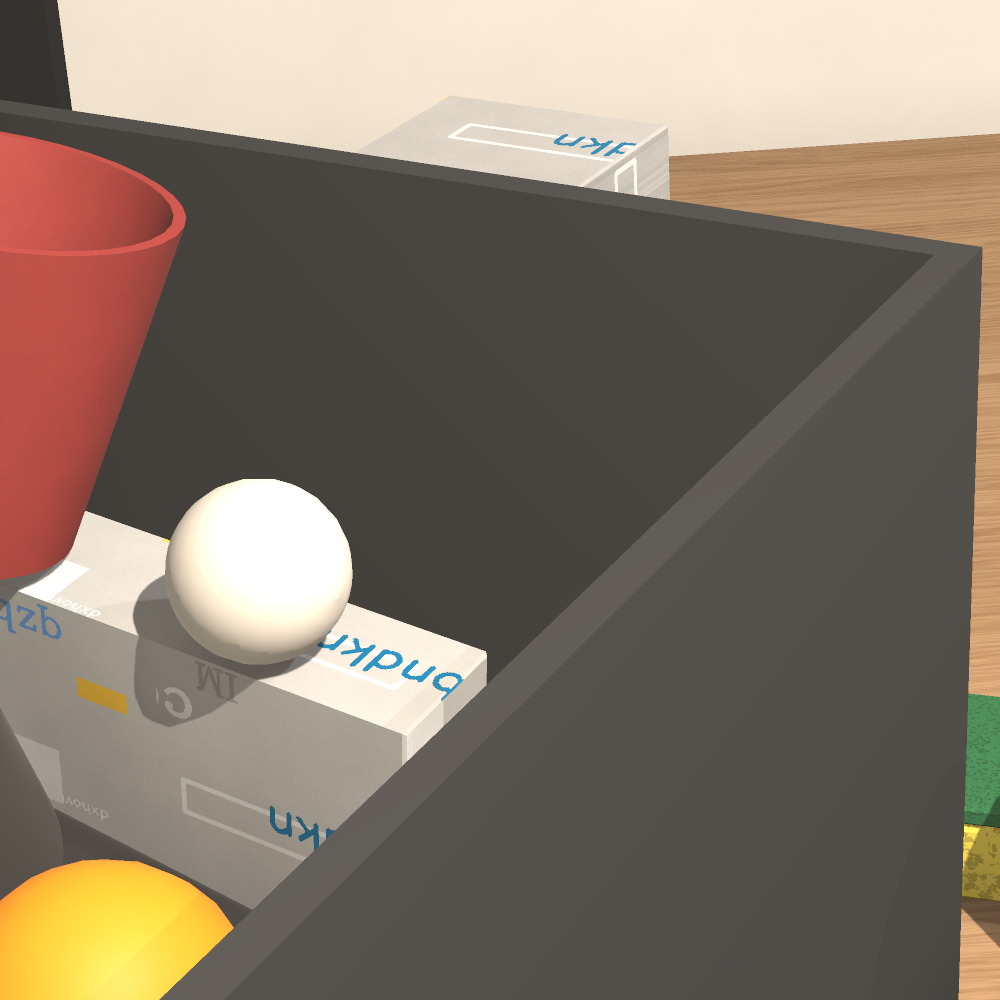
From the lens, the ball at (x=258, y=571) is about 58.5 cm away.
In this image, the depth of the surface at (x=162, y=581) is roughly 64.1 cm.
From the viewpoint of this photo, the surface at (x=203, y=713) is 62.2 cm away.
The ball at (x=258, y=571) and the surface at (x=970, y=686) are 34.1 cm apart.
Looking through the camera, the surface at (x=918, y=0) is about 127.3 cm away.
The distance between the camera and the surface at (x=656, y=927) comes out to 51.5 cm.
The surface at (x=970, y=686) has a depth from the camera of 85.4 cm.
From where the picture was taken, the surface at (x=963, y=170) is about 126.4 cm away.
